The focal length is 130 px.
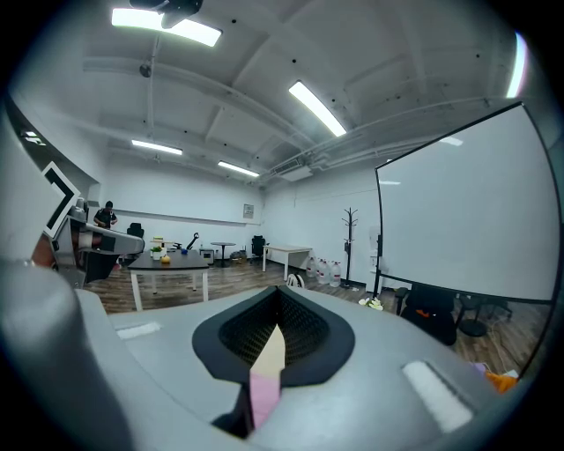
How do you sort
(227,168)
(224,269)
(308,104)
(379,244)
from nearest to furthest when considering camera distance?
1. (379,244)
2. (308,104)
3. (224,269)
4. (227,168)

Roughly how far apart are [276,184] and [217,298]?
434.3 centimetres

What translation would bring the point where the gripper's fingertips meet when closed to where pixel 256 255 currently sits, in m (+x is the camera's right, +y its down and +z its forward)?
(-0.872, 1.215, 4.745)

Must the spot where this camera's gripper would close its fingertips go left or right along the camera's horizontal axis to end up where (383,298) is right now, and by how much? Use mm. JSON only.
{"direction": "right", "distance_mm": 1879}

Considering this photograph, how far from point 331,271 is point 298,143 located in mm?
3148

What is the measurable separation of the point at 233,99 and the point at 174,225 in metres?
3.736

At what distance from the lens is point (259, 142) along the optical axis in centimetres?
316.9

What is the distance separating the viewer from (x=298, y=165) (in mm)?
3251

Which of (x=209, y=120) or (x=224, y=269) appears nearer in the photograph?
(x=209, y=120)

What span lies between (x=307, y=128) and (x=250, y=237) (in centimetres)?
419.9

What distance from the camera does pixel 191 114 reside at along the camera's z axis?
6.707ft

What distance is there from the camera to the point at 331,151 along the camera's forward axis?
9.970 feet

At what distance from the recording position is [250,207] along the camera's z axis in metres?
5.266

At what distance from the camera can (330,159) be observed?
287.6 cm

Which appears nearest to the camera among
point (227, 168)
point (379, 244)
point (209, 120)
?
point (379, 244)

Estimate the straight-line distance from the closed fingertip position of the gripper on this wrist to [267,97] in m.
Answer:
2.984

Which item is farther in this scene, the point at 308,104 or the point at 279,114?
the point at 279,114

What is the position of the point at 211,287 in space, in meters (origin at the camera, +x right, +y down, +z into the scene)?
(-1.320, 1.302, 2.287)

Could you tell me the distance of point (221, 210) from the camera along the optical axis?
449.0 centimetres

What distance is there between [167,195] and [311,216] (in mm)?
4394

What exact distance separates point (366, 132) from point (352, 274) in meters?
3.193

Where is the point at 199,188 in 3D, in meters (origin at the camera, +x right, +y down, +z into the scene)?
(-2.672, -1.107, 4.010)

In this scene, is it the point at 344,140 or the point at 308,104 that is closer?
the point at 308,104

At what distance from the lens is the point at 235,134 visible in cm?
283.8

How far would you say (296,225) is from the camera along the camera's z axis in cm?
409.7

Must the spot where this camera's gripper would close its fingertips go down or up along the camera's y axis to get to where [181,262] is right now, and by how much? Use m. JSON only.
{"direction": "down", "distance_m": 0.406}

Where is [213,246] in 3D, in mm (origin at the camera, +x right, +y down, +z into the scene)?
(-2253, 861, 4257)
